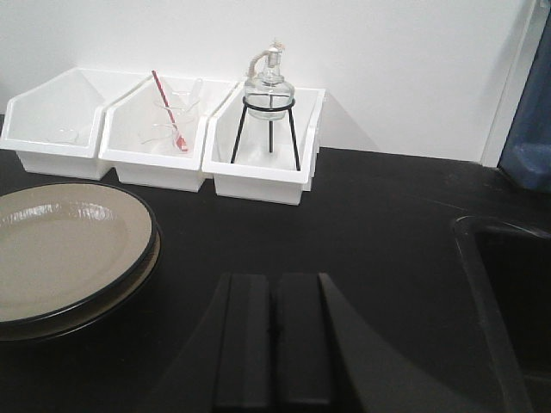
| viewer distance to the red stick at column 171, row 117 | 74.8 cm. |
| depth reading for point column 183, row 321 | 44.9 cm. |
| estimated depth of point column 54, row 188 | 52.4 cm. |
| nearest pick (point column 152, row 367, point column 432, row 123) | Point column 152, row 367. |
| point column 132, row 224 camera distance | 48.1 cm. |
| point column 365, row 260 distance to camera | 54.1 cm. |
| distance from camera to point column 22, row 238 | 47.6 cm. |
